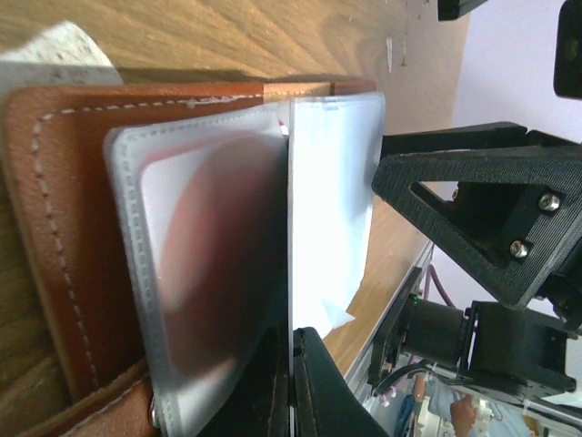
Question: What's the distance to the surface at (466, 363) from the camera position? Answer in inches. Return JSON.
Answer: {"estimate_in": 13.6}

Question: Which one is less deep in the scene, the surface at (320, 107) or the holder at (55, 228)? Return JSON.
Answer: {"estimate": "holder at (55, 228)"}

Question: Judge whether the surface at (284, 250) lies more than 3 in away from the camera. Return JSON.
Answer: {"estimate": true}

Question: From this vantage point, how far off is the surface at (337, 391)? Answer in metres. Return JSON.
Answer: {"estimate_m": 0.061}

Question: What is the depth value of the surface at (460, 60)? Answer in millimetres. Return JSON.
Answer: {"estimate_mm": 508}

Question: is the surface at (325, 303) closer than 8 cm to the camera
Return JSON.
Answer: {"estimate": false}

